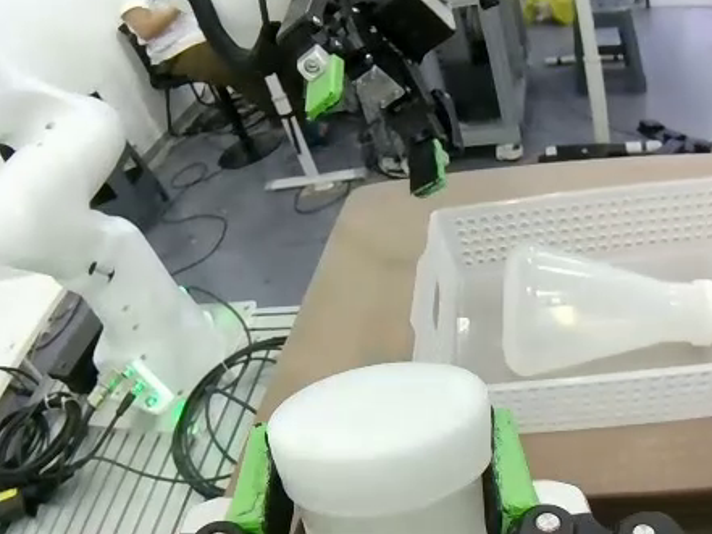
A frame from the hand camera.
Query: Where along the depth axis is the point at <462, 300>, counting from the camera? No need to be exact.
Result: Its depth is about 0.5 metres.
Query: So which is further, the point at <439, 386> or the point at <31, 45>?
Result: Looks like the point at <31, 45>.
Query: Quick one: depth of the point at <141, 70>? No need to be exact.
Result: I'd estimate 3.6 metres.
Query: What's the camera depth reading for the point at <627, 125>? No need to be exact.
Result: About 2.3 metres.
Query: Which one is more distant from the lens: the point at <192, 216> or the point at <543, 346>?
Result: Looks like the point at <192, 216>.
